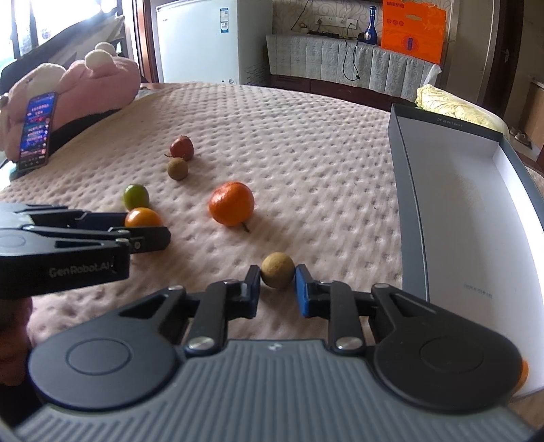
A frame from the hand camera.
Input: Moving sideways, through which edge could the red fruit at pixel (x=182, y=148) leave the frame only after the longer trip: right or left?
Output: right
Input: Does a leftward nudge carry the red fruit at pixel (x=182, y=148) toward the centre or away from the centre of the image?
Output: away from the centre
Input: Does a tool sliding straight from the orange fruit at pixel (x=231, y=204) to the green fruit at pixel (x=135, y=197) move toward the image's right edge?
Output: no
Input: What sign is the pink plush toy at pixel (x=102, y=83)'s horizontal offset from centre if rightward counts as positive, positive or negative?
Output: negative
Input: Viewed in portrait after an anticlockwise quarter-turn, does the pink plush toy at pixel (x=102, y=83) lie toward the bottom or top?
Output: bottom
